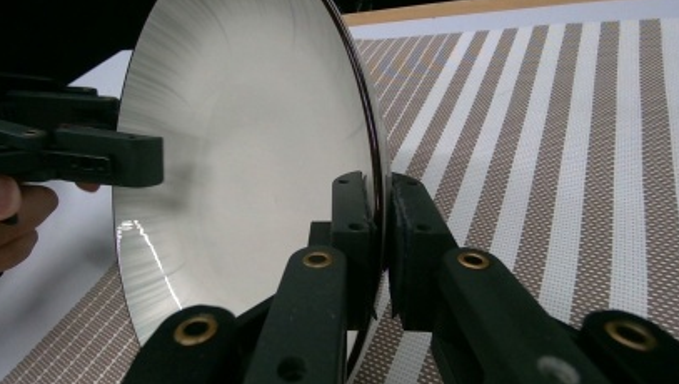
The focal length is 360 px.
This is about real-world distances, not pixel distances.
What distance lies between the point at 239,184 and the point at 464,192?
114 mm

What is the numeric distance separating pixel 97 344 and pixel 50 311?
0.057 meters

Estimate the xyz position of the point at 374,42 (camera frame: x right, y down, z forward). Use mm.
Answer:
(35, -148, 357)

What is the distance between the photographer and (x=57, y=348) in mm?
199

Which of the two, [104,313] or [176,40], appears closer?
[176,40]

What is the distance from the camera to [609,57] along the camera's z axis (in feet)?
0.760

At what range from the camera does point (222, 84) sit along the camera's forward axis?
168 millimetres

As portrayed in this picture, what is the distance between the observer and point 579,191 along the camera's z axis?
169 millimetres

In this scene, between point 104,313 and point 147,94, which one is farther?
point 104,313

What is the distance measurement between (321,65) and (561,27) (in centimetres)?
25.1

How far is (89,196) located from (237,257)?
22.0cm

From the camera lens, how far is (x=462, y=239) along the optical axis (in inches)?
6.65

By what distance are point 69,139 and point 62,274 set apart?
0.469 feet

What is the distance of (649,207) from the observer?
6.02 inches

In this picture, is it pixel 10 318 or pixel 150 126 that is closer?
pixel 150 126

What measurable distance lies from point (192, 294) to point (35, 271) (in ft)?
0.536

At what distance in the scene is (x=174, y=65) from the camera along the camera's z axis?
0.174 meters

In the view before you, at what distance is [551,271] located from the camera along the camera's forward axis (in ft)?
0.481

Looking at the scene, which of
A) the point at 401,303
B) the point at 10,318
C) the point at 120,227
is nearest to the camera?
the point at 401,303

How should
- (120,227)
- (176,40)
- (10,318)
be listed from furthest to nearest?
(10,318) → (120,227) → (176,40)

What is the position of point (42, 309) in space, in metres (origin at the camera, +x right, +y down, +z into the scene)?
(-0.184, 0.073, 0.225)

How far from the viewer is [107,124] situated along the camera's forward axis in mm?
203

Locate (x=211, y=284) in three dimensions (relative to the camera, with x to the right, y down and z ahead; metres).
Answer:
(-0.062, 0.045, 0.175)
